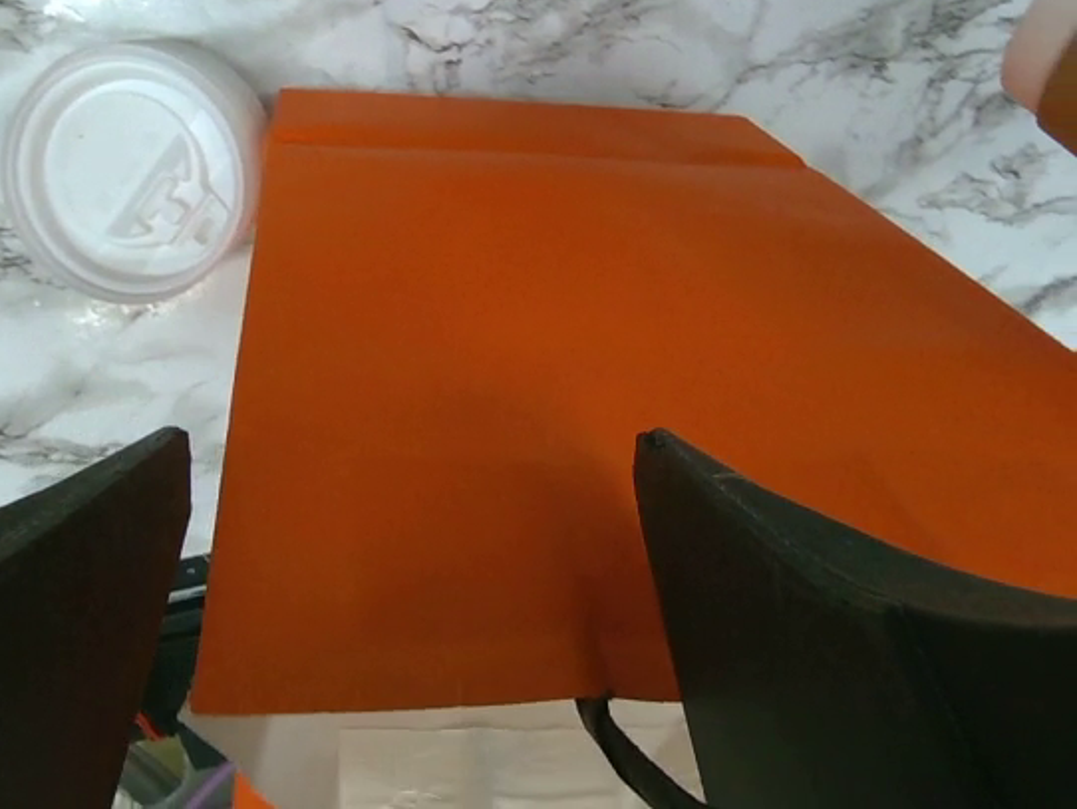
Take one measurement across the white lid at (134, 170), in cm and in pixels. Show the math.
Real size ≈ 9.9 cm
Edges: (134, 42), (134, 303)
Apparent size = 303 - 42 = 261 px
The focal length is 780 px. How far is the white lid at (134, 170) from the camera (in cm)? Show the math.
Distance = focal length * real size / apparent size = 780 * 9.9 / 261 = 29.6 cm
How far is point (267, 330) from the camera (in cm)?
19.1
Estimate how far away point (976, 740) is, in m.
0.057
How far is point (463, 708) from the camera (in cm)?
12.1
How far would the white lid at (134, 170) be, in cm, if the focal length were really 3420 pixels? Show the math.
Distance = focal length * real size / apparent size = 3420 * 9.9 / 261 = 129.7 cm
